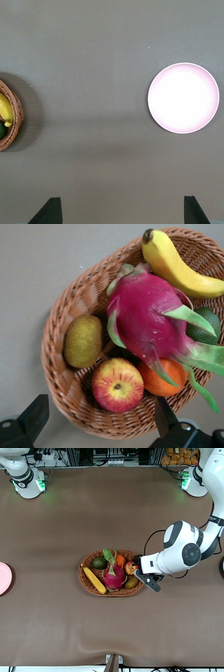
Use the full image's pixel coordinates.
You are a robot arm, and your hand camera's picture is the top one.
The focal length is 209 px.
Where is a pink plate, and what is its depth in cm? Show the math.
Pixel: (183, 98)
Endpoints: (157, 123), (208, 72)
Size in the image = sqrt((208 - 157)^2 + (123 - 72)^2) = 72 px
Real size: about 19.9 cm
Depth = focal length * real size / size in the image = 209 * 19.9 / 72 = 57.8 cm
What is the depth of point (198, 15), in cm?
56.0
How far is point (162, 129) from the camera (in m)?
0.620
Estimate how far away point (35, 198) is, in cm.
69.3
